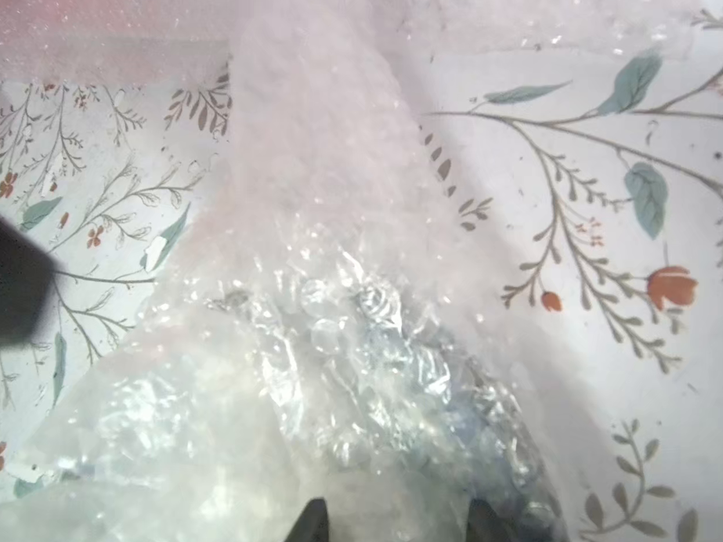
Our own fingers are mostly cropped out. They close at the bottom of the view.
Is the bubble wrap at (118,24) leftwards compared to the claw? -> Yes
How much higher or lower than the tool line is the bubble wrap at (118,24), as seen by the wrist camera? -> 12.6 cm up
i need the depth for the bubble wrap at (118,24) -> 24.6 cm
